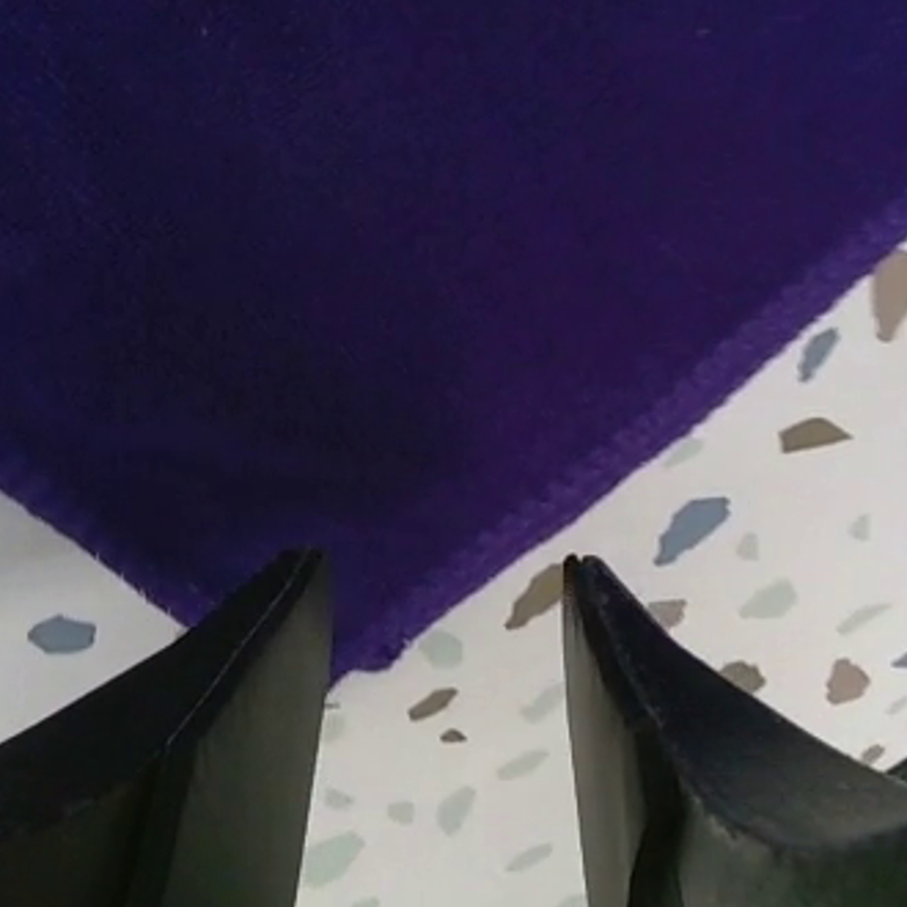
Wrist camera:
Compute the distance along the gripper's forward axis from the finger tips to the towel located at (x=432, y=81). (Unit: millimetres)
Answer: ~45 millimetres
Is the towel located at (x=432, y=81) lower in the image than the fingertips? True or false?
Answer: false
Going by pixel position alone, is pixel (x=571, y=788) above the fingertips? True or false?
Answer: false
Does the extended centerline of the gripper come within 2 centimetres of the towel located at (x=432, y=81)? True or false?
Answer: false
